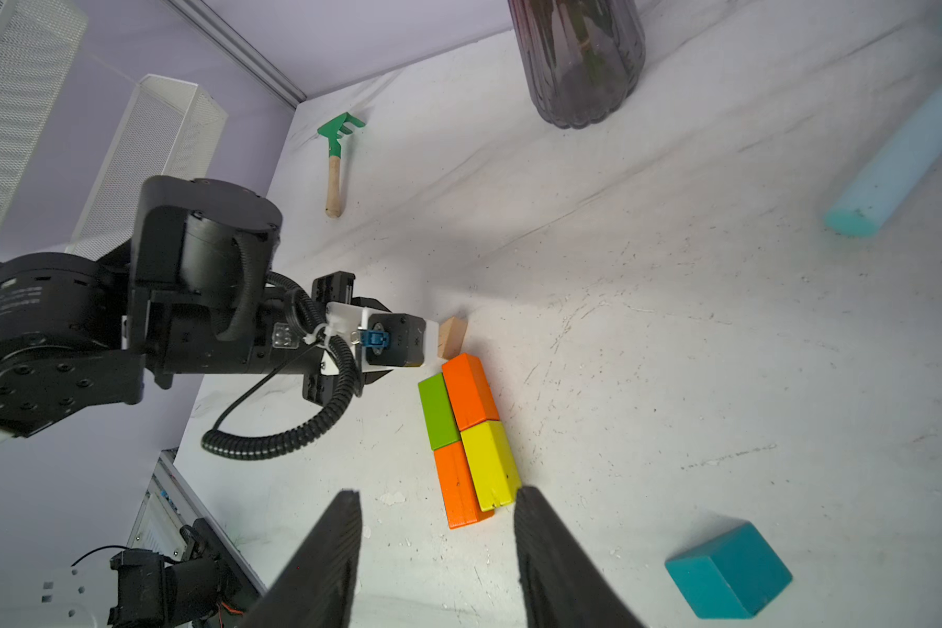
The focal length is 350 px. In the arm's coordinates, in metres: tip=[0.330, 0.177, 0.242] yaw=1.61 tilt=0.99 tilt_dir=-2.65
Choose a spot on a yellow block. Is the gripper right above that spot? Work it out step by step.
Yellow block: pixel (486, 446)
Spot straight below the gripper: (598, 478)
Error right in the image ≈ -0.078 m
Error up in the image ≈ 0.023 m
Image right, in the arm's axes = (cos(yaw), sin(yaw)) = (cos(1.61), sin(1.61)) = (-0.039, 0.999)
Image up, in the arm's axes = (-sin(yaw), cos(yaw)) = (-0.999, -0.039)
Move = error right × image right + error up × image up = -0.078 × (-0.039, 0.999) + 0.023 × (-0.999, -0.039) = (-0.020, -0.079) m
Target = tip + move = (0.330, 0.177) + (-0.020, -0.079) = (0.310, 0.098) m
Distance to move = √((-0.020)² + (-0.079)²) = 0.081 m
Lined up (within 0.02 m)? 0.081 ≥ 0.02, so no
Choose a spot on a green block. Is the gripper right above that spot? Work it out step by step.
Green block: pixel (441, 426)
Spot straight below the gripper: (598, 478)
Error right in the image ≈ -0.123 m
Error up in the image ≈ 0.040 m
Image right, in the arm's axes = (cos(yaw), sin(yaw)) = (cos(1.61), sin(1.61)) = (-0.039, 0.999)
Image up, in the arm's axes = (-sin(yaw), cos(yaw)) = (-0.999, -0.039)
Move = error right × image right + error up × image up = -0.123 × (-0.039, 0.999) + 0.040 × (-0.999, -0.039) = (-0.035, -0.124) m
Target = tip + move = (0.330, 0.177) + (-0.035, -0.124) = (0.295, 0.053) m
Distance to move = √((-0.035)² + (-0.124)²) = 0.129 m
Lined up (within 0.02 m)? 0.129 ≥ 0.02, so no
